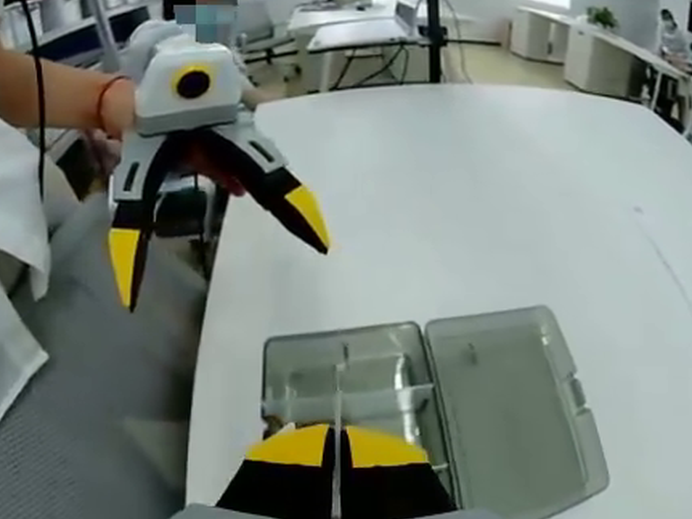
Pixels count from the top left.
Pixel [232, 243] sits 0.39 meters from the camera.
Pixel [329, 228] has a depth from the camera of 0.39 meters.
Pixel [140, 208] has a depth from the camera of 0.18 meters.
